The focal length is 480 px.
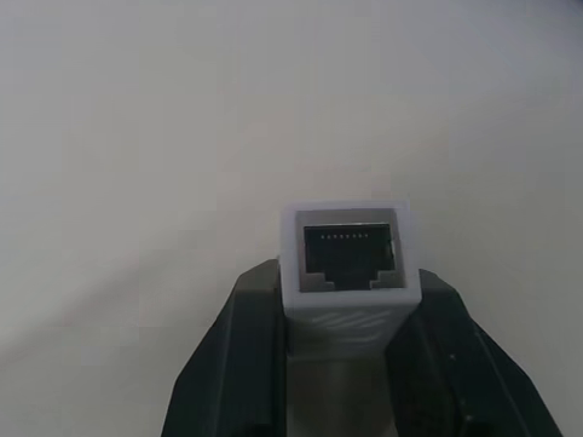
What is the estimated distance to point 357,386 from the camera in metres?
0.09

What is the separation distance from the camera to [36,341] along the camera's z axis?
0.313ft

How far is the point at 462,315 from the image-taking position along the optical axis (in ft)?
0.24

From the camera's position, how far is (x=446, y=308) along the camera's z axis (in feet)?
0.24

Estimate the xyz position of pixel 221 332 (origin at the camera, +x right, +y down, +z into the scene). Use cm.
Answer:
(-1.0, 1.7, 7.0)

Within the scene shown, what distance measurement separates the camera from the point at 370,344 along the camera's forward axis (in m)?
0.08

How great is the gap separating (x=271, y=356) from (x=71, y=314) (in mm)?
54

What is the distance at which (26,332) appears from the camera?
97 mm

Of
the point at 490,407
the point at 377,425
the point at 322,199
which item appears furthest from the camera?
the point at 322,199

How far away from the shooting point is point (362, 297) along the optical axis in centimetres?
7.2

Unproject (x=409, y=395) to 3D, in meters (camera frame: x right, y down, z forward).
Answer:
(0.018, 0.028, 0.074)

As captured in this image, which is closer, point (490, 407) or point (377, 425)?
point (490, 407)

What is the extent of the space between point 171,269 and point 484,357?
0.06 metres

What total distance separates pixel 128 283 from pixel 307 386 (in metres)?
0.04

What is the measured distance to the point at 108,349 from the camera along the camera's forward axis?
9.3 cm

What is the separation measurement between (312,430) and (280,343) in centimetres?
2.5

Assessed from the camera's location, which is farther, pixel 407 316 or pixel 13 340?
pixel 13 340

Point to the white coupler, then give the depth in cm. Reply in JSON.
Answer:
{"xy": [348, 257], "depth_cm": 7.5}
